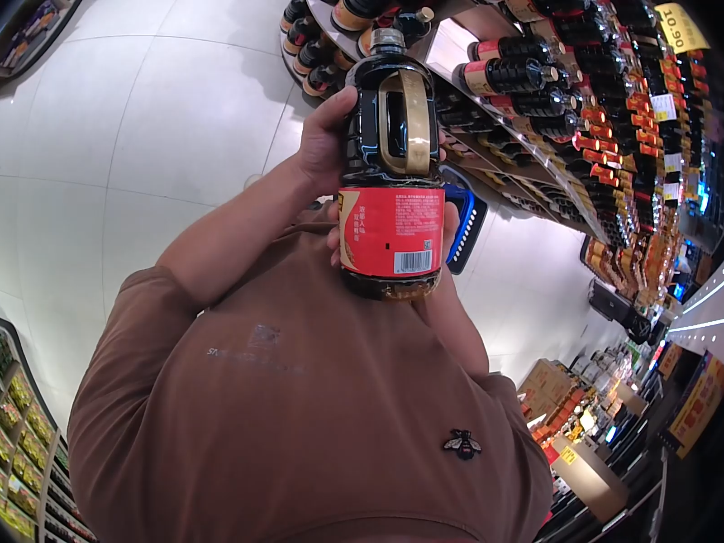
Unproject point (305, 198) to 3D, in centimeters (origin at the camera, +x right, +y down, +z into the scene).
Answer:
(-6.1, -8.1, 29.6)

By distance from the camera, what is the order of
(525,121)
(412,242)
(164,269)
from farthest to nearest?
(525,121) > (164,269) > (412,242)

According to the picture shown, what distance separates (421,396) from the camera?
20.0cm

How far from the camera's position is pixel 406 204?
0.688 ft

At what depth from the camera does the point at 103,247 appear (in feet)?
3.67

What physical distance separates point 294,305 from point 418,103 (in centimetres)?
20.0

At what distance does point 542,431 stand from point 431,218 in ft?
13.42

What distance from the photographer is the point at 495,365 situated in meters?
3.86

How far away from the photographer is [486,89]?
1.753 feet

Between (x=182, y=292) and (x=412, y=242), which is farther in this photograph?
(x=182, y=292)

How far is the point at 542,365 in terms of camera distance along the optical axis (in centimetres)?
504.4

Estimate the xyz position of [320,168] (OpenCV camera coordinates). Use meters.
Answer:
(-0.041, -0.103, 0.264)

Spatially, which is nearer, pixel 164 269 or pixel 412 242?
pixel 412 242

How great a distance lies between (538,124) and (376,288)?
73.3 centimetres

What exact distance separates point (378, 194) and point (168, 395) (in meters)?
0.21

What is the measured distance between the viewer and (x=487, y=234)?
2.18 metres

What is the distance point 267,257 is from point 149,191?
1247mm

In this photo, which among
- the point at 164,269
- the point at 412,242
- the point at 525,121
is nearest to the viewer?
the point at 412,242

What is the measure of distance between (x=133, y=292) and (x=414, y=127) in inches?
11.62

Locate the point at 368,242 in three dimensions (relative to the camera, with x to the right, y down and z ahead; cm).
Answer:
(0.6, -2.4, 22.5)

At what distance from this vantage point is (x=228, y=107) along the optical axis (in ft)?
3.57

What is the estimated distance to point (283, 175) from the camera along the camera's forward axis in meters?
0.27
